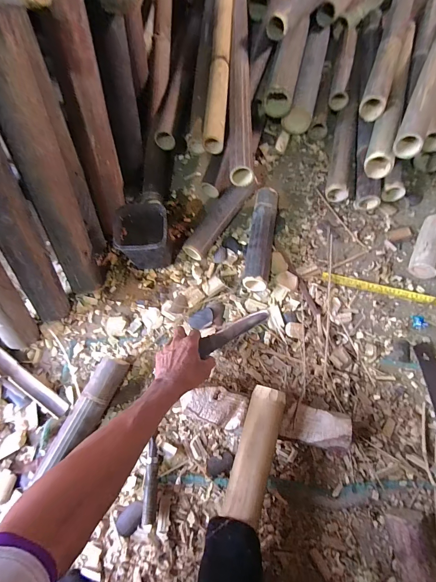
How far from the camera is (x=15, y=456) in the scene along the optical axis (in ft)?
1.889

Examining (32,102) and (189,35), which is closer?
(32,102)

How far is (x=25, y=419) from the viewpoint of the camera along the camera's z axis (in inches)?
23.74

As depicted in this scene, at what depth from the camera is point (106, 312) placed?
2.298 ft

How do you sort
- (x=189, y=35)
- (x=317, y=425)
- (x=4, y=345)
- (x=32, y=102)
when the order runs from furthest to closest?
(x=189, y=35), (x=4, y=345), (x=317, y=425), (x=32, y=102)

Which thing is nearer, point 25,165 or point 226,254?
point 25,165

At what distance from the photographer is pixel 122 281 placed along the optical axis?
28.73 inches

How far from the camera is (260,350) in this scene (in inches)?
25.03

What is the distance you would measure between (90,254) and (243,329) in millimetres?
374

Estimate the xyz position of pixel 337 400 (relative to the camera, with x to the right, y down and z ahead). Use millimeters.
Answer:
(249, 230, 589)

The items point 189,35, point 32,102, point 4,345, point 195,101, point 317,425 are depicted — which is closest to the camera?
point 32,102

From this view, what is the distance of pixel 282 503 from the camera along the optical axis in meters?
0.522

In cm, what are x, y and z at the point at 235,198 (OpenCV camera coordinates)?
(4.5, -22.9, 74.7)

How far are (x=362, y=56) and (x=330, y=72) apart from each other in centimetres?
12.3

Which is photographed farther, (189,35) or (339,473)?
(189,35)

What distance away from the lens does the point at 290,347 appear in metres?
0.634

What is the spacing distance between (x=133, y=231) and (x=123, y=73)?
32.7cm

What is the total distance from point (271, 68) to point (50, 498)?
996 mm

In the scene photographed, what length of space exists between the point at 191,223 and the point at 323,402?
1.767 feet

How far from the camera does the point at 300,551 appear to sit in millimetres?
496

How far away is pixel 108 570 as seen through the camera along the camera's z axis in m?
0.490

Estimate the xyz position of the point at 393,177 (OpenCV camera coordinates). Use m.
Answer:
(0.433, -0.274, 0.727)

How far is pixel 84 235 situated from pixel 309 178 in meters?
0.598
